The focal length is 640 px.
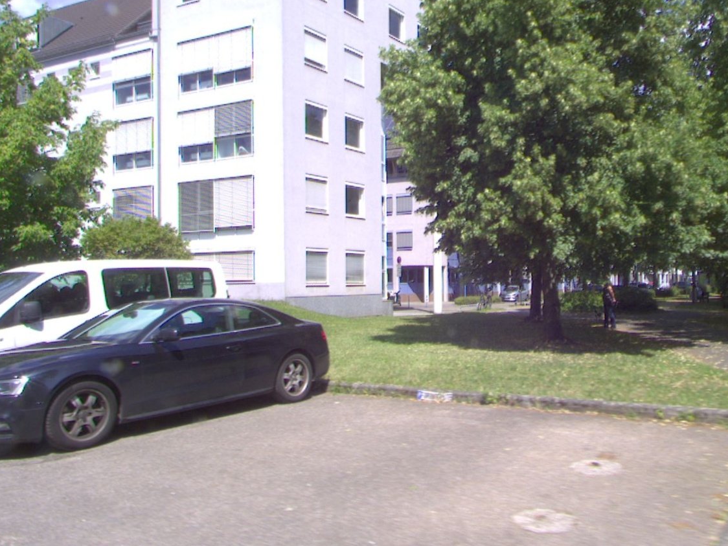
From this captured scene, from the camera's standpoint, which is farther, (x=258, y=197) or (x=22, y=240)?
(x=258, y=197)

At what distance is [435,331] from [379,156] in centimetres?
1447

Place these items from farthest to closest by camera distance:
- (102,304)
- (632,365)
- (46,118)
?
1. (46,118)
2. (632,365)
3. (102,304)

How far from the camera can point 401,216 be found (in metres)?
55.2

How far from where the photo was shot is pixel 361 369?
10445 millimetres

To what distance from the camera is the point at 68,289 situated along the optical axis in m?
9.54

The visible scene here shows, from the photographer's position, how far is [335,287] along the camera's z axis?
95.4 feet

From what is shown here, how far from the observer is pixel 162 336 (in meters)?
7.00

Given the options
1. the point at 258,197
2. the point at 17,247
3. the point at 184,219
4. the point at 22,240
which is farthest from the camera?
the point at 184,219

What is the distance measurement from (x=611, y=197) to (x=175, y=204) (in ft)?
75.4

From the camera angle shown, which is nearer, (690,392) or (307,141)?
(690,392)

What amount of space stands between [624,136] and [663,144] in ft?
3.36

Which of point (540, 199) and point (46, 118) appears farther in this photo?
point (46, 118)

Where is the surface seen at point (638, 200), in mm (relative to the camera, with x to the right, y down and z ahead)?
(5443, -1384, 12121)

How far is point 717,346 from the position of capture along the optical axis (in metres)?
13.6

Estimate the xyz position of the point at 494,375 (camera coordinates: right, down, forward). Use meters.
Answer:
(2.04, 1.53, 9.73)

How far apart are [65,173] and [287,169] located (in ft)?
37.9

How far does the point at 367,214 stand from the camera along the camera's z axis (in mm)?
30982

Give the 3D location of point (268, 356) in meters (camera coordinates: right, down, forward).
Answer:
(-1.15, 0.99, 8.00)

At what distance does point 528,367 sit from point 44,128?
12.3m

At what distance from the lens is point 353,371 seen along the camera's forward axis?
10.3 meters

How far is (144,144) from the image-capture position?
3107cm

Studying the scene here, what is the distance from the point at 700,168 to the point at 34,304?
10.9 metres
